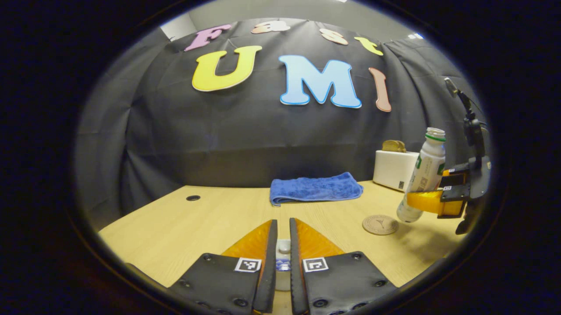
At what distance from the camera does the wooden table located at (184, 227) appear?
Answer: 25.1 centimeters
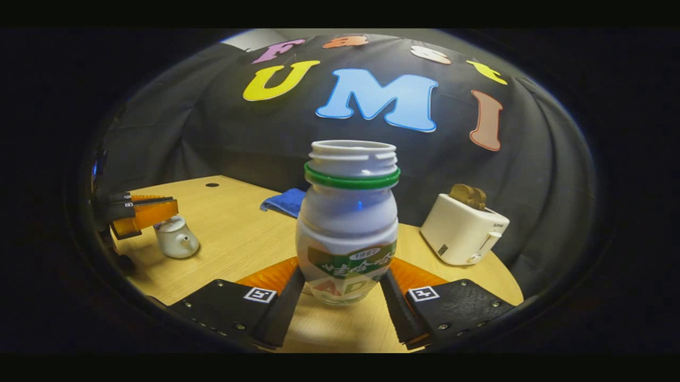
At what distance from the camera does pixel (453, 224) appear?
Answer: 33.2 centimeters
